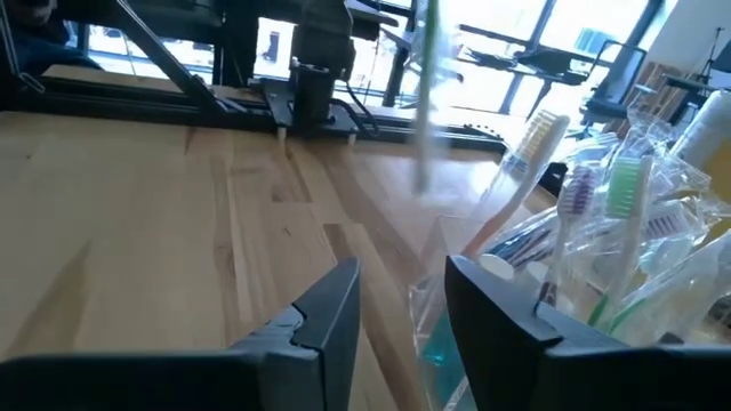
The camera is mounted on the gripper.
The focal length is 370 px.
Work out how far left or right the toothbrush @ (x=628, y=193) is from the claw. 4.6 inches right.
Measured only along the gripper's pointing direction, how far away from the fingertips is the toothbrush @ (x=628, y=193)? 3.1 inches.
